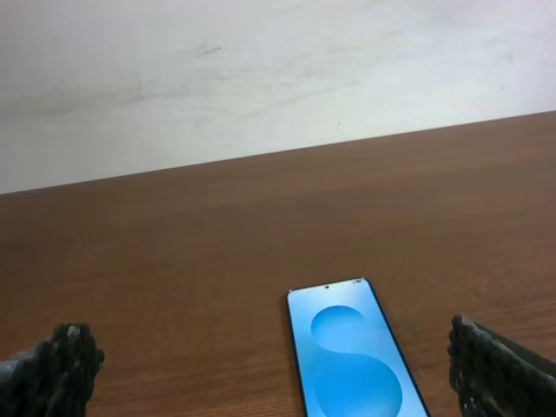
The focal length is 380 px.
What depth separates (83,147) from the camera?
592 mm

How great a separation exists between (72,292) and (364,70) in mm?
483

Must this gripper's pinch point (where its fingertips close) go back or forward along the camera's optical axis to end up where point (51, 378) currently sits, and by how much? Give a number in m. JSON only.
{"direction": "back", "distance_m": 0.019}

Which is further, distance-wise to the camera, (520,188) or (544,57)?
(544,57)

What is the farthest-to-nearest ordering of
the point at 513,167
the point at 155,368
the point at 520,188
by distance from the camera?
the point at 513,167 → the point at 520,188 → the point at 155,368

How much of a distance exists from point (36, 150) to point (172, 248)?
0.338 metres

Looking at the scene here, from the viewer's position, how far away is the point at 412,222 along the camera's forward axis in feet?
1.338

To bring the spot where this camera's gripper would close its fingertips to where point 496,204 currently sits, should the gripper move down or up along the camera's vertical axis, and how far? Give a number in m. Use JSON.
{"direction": "up", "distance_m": 0.038}

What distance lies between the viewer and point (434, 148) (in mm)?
556

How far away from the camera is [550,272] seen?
321mm

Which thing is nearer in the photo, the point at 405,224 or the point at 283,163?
the point at 405,224

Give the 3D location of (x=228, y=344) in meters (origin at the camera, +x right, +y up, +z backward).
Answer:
(-0.040, -0.110, -0.302)

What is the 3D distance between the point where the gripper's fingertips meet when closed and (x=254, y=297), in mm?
254

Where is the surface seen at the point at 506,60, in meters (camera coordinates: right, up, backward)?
(0.349, 0.226, -0.572)

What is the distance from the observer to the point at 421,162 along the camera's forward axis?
0.522 meters

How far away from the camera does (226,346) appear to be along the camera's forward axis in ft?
0.985

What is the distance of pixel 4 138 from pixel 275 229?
1.527 feet

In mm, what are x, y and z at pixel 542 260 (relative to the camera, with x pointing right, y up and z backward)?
(237, -46, -335)

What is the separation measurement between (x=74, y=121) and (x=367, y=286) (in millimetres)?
501

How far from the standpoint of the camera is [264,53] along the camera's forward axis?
54.0 centimetres

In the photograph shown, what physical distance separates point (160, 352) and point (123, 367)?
0.030 meters

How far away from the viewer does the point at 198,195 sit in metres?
0.528

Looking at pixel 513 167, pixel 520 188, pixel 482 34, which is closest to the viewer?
pixel 520 188

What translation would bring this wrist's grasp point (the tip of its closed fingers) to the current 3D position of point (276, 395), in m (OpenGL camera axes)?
(0.000, -0.096, -0.164)

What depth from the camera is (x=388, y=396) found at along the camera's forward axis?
23.9cm

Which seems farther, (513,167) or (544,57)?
(544,57)

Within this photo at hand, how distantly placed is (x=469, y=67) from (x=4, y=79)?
688mm
